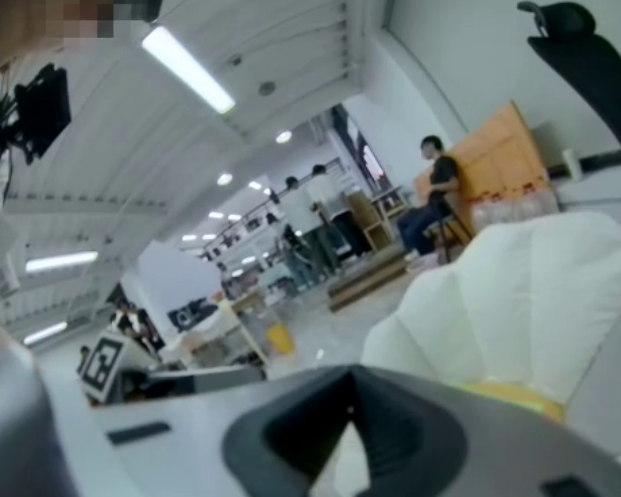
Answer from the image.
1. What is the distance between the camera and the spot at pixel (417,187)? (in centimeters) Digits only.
242.6
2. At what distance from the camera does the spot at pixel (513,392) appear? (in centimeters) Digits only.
22.8
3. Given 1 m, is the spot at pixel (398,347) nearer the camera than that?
yes
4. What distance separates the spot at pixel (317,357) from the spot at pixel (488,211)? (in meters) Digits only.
1.639
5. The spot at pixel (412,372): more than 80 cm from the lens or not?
no
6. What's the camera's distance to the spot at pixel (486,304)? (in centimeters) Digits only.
32.6
